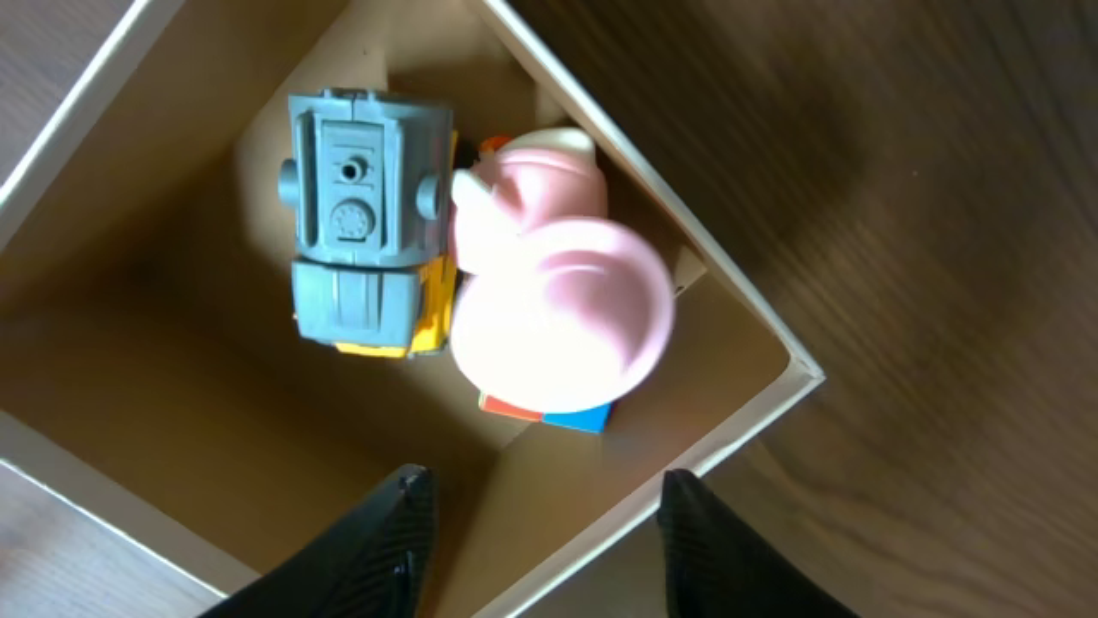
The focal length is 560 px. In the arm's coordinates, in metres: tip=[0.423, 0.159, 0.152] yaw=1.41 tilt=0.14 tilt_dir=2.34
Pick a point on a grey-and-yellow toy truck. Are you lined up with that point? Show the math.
Grey-and-yellow toy truck: at (364, 179)
Going straight down, the gripper lands at: (525, 348)
Offset right in the image ≈ -0.046 m
Offset up in the image ≈ 0.047 m
Image right, in the arm's axes = (cos(yaw), sin(yaw)) = (cos(1.41), sin(1.41)) = (0.160, 0.987)
Image up, in the arm's axes = (-sin(yaw), cos(yaw)) = (-0.987, 0.160)
Move = offset right × image right + offset up × image up = -0.046 × (0.160, 0.987) + 0.047 × (-0.987, 0.160) = (-0.054, -0.038) m
Goal = tip + move = (0.423, 0.159) + (-0.054, -0.038) = (0.369, 0.121) m
Distance to move = √((-0.054)² + (-0.038)²) = 0.066 m
Lined up (within 0.02 m)? 0.066 ≥ 0.02, so no
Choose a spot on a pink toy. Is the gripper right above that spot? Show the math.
Pink toy: at (567, 306)
Going straight down, the gripper lands at: (525, 348)
Offset right in the image ≈ 0.012 m
Offset up in the image ≈ 0.013 m
Image right, in the arm's axes = (cos(yaw), sin(yaw)) = (cos(1.41), sin(1.41)) = (0.160, 0.987)
Image up, in the arm's axes = (-sin(yaw), cos(yaw)) = (-0.987, 0.160)
Move = offset right × image right + offset up × image up = 0.012 × (0.160, 0.987) + 0.013 × (-0.987, 0.160) = (-0.011, 0.014) m
Goal = tip + move = (0.423, 0.159) + (-0.011, 0.014) = (0.412, 0.173) m
Distance to move = √((-0.011)² + 0.014²) = 0.018 m
Lined up (within 0.02 m)? 0.018 < 0.02, so yes
